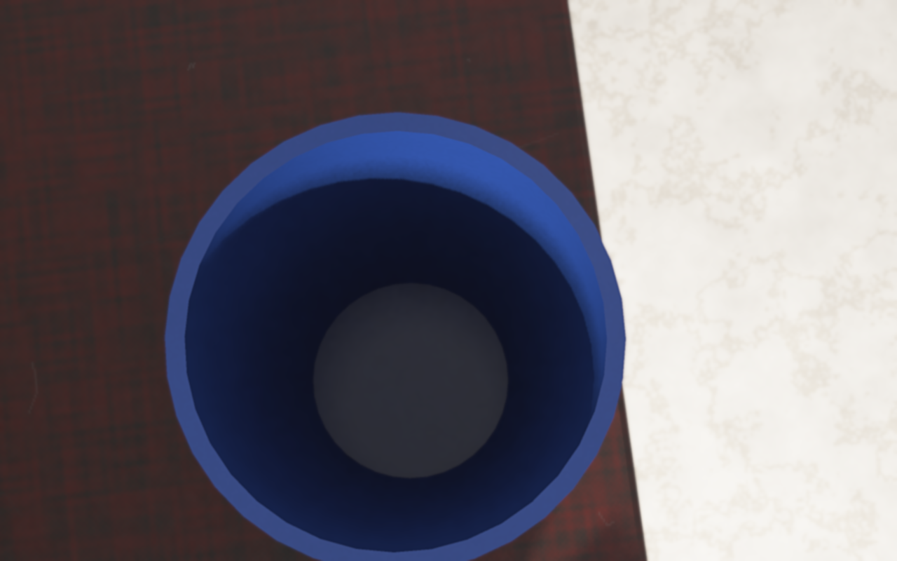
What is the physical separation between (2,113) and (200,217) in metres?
0.053

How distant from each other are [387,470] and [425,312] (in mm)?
37

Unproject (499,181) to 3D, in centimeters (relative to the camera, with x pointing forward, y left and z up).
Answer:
(23.4, -0.8, 1.6)

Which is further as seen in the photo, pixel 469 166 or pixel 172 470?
pixel 172 470

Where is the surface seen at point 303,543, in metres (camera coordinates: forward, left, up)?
(0.216, 0.022, -0.040)

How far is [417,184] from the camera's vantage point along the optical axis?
0.251m

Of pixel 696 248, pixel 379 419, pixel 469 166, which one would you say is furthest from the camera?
pixel 696 248

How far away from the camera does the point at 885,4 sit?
129.8 cm

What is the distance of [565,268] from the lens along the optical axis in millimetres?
238

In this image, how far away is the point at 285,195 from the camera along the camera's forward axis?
23.6 cm

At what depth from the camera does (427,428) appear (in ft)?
1.049

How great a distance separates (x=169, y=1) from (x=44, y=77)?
0.034m

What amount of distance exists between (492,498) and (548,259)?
0.042 metres

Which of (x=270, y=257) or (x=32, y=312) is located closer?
(x=270, y=257)

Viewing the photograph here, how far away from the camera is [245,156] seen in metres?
0.332

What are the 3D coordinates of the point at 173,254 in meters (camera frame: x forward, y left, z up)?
(0.329, 0.063, 0.006)

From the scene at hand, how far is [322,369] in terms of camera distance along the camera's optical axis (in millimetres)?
321

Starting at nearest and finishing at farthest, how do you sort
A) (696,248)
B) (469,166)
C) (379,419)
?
(469,166) < (379,419) < (696,248)

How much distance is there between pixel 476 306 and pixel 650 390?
949 mm

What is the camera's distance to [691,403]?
125.0cm

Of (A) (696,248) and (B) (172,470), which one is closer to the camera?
(B) (172,470)

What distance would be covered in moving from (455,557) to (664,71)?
1115 mm

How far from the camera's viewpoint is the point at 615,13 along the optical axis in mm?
1296
